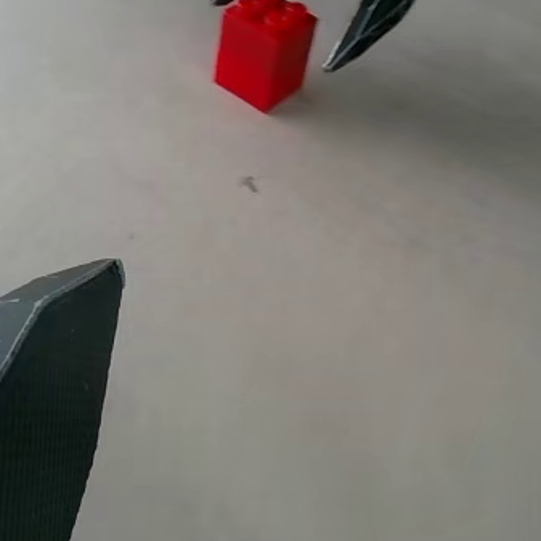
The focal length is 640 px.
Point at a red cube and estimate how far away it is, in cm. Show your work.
Location: (264, 48)
Edge pixels: (218, 39), (307, 59)
Size in the image = √((307 - 218)² + (59 - 39)²) = 91 px
Actual size ≈ 3.9 cm
Depth = focal length · actual size / size in the image = 640 · 3.9 / 91 = 27.4 cm
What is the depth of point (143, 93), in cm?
26.1
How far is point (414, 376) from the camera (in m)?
0.193
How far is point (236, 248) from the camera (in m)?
0.215
